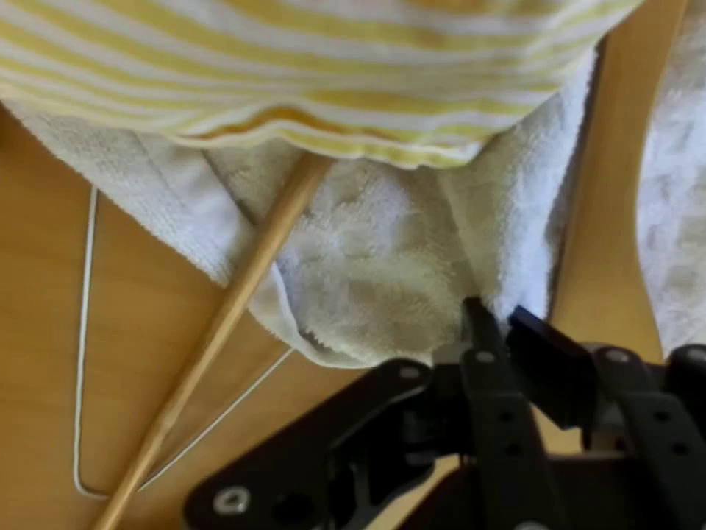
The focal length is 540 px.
whether point (650, 340) is farther from the viewer than point (459, 482) yes
camera to the white towel at (384, 250) distance pls
A rough figure will do. roughly 162 millimetres
Out of point (265, 251) and point (159, 494), which is closer in? point (265, 251)
